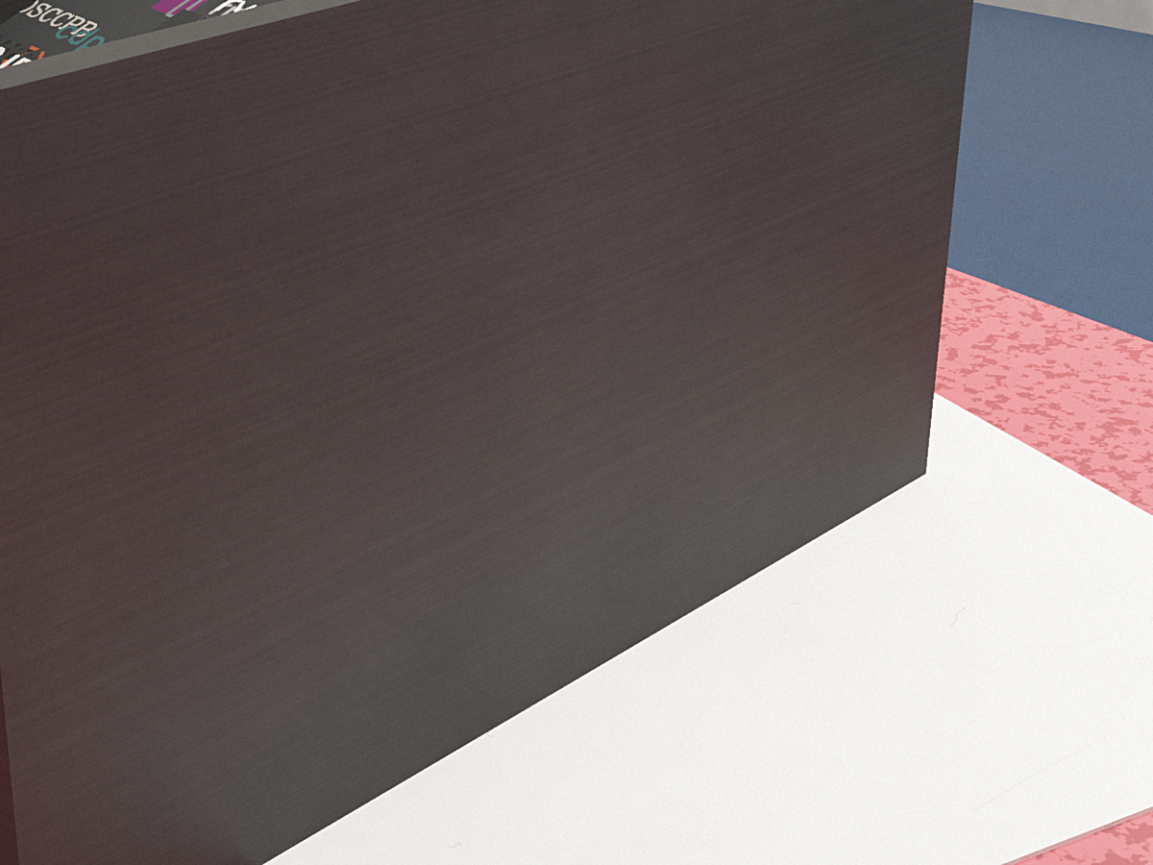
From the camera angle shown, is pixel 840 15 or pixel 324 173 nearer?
pixel 324 173

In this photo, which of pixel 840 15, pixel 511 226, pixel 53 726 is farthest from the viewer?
pixel 840 15

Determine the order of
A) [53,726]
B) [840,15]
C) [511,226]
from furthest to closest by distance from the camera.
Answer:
[840,15] → [511,226] → [53,726]

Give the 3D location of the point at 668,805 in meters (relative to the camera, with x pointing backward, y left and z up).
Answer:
(-0.480, -0.019, -0.078)

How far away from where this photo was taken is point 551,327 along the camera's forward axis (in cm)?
47.8

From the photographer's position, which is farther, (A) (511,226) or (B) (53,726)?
(A) (511,226)

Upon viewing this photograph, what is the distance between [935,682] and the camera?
1.731ft

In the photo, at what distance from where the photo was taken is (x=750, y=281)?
1.743 ft

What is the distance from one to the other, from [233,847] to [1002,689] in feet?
0.60

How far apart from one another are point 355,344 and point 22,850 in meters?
0.11

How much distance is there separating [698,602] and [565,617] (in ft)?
0.17

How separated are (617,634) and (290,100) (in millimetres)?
178

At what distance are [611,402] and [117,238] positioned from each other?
0.15 m

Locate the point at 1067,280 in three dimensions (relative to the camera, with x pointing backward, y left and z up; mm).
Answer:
(-2993, -642, 199)

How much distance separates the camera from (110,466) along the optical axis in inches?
15.53

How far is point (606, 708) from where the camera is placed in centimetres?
51.4

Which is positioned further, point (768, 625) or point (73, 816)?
point (768, 625)

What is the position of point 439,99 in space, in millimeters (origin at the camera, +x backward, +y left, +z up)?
(-431, 26, 63)

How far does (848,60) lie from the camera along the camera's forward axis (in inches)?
21.08

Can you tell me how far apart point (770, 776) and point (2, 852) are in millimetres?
166

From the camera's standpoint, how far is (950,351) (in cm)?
70.9

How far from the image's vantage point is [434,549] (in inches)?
18.52

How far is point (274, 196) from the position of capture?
0.41 metres
